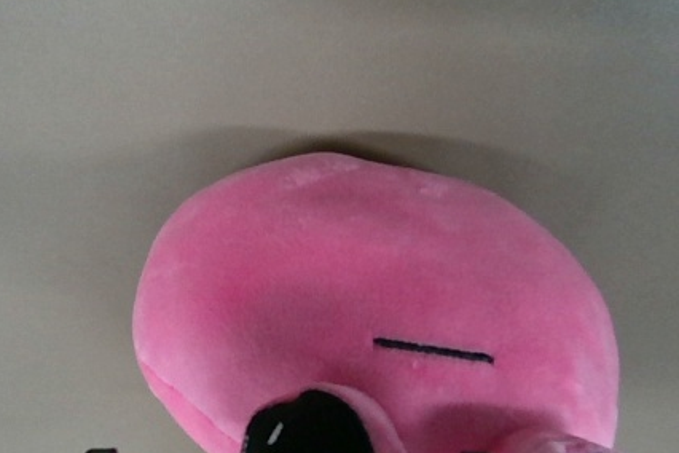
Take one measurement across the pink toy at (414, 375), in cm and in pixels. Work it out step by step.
True size ≈ 14.8 cm
Opposite edges: (186, 430), (611, 329)
Apparent size = √((611 - 186)² + (430 - 329)²) = 437 px
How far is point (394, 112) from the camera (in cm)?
27.1
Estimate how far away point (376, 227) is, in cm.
19.6
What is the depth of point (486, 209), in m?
0.215
